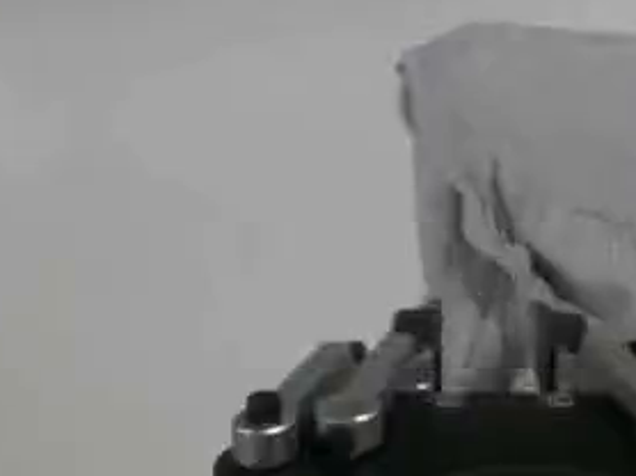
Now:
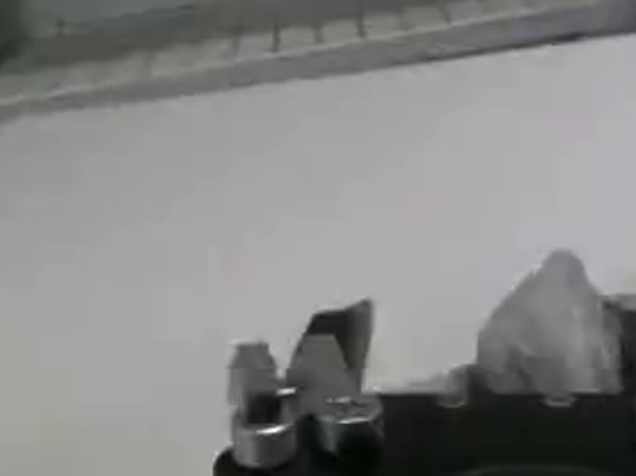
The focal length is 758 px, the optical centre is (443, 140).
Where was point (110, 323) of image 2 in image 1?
[171, 78]
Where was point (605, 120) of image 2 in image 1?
[589, 12]
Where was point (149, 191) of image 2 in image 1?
out of view
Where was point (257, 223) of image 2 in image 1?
[290, 31]
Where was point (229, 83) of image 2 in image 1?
out of view
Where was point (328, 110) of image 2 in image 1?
out of view
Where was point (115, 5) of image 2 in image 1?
out of view
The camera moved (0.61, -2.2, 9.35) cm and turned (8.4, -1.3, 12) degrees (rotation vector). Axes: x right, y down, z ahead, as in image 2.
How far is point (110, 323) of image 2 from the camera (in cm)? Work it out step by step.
In image 1: (171, 78)
Lens distortion: small
Without the rotation = (171, 78) rotated by (-8.4, 1.3, -12) degrees = (194, 245)
Disparity in x = 194 - 110 = 84 px
Pixels from centre = 194 - 443 = -249 px
Depth = (focal length * move right - pixels from centre * move ahead) / disparity = (758 * 0.61 - (-249) * 9.35) / 84 = (462.38 - (-2328.15)) / 84 = 2790.53 / 84 = 33.2 cm
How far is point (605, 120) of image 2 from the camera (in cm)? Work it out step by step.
In image 1: (589, 12)
Lens distortion: small
Without the rotation = (589, 12) rotated by (-8.4, 1.3, -12) degrees = (586, 94)
Disparity in y = 94 - 120 = -26 px
Pixels from centre = 94 - 140 = -46 px
Depth = (focal length * move down - pixels from centre * move ahead) / disparity = (758 * (-2.2) - (-46) * 9.35) / (-26) = (-1667.6 - (-430.1)) / (-26) = -1237.5 / (-26) = 47.6 cm
